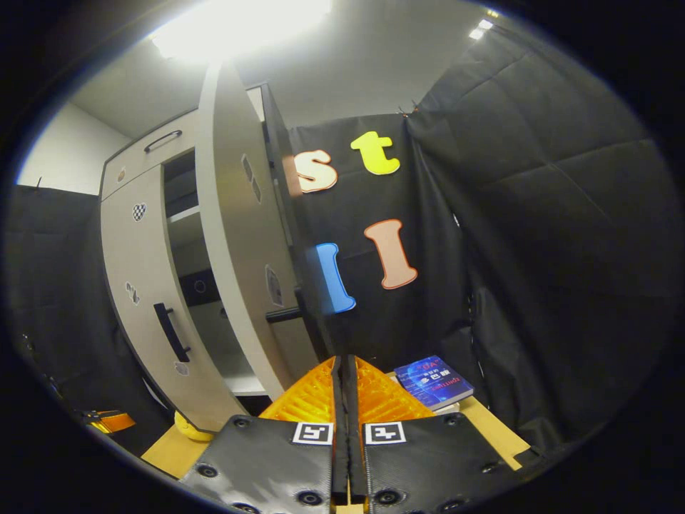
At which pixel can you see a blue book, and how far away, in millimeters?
(435, 382), 561 millimeters

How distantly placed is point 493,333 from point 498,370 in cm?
21.8

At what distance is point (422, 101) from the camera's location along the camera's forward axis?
0.797m

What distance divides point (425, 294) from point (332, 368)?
3.089 feet

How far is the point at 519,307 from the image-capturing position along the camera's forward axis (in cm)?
62.2

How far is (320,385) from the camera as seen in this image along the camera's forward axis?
0.094m

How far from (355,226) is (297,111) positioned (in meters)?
0.758

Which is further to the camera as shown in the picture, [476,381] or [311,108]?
[311,108]

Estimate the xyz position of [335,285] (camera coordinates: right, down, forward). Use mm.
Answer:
(-28, 123, 853)

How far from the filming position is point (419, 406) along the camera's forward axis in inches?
2.92

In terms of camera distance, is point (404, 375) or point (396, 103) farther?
point (396, 103)

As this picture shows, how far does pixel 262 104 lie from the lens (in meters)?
0.345

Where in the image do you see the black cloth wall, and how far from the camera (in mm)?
[528,250], 531 mm

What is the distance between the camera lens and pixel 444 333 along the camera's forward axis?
939 mm

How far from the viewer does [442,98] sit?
0.643m

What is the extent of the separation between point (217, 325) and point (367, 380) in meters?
0.732

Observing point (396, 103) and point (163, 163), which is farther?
point (396, 103)

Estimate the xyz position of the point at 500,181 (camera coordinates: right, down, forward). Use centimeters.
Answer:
(48.9, -26.9, 55.3)

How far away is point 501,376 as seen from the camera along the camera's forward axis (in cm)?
70.5
